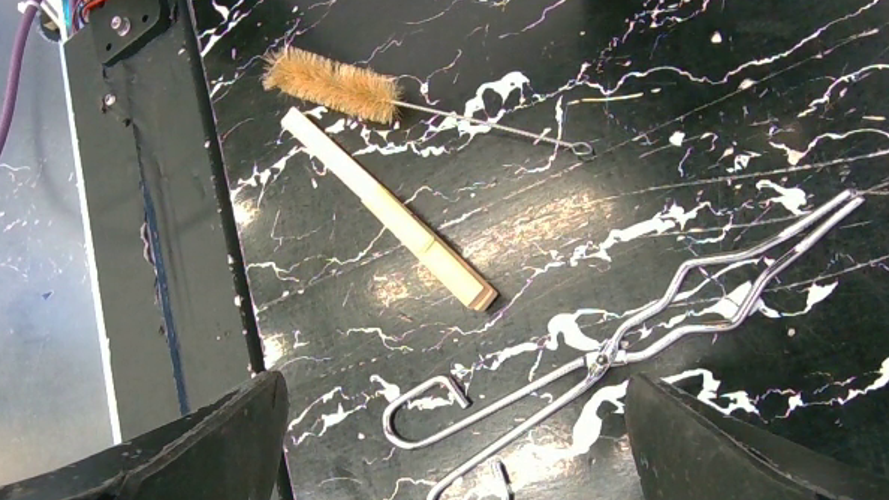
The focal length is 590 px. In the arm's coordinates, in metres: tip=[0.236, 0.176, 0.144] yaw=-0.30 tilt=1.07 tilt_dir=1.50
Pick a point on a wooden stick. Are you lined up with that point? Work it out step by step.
Wooden stick: at (419, 240)
Where the gripper would land if lowered straight down: (569, 391)
Gap right in the image ~ -0.070 m
Gap up in the image ~ 0.077 m
Image right, in the arm's axes = (cos(yaw), sin(yaw)) = (cos(-0.30), sin(-0.30)) = (0.955, -0.296)
Image up, in the arm's axes = (-sin(yaw), cos(yaw)) = (0.296, 0.955)
Move = gap right * image right + gap up * image up = -0.070 * (0.955, -0.296) + 0.077 * (0.296, 0.955) = (-0.044, 0.094) m
Goal = tip + move = (0.236, 0.176) + (-0.044, 0.094) = (0.192, 0.270) m
Distance to move = sqrt((-0.044)**2 + 0.094**2) = 0.104 m
Lined up (within 0.02 m)? 0.104 >= 0.02, so no
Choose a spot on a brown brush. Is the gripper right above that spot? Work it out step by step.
Brown brush: at (343, 87)
Where the gripper would land if lowered straight down: (569, 391)
Gap right in the image ~ -0.116 m
Gap up in the image ~ 0.169 m
Image right, in the arm's axes = (cos(yaw), sin(yaw)) = (cos(-0.30), sin(-0.30)) = (0.955, -0.296)
Image up, in the arm's axes = (-sin(yaw), cos(yaw)) = (0.296, 0.955)
Move = gap right * image right + gap up * image up = -0.116 * (0.955, -0.296) + 0.169 * (0.296, 0.955) = (-0.061, 0.196) m
Goal = tip + move = (0.236, 0.176) + (-0.061, 0.196) = (0.175, 0.372) m
Distance to move = sqrt((-0.061)**2 + 0.196**2) = 0.205 m
Lined up (within 0.02 m)? 0.205 >= 0.02, so no
